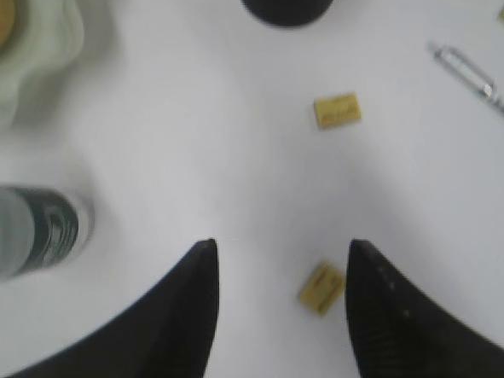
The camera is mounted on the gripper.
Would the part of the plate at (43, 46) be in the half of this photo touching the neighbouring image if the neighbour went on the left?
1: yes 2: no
1: yes
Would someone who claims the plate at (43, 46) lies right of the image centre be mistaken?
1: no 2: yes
2: yes
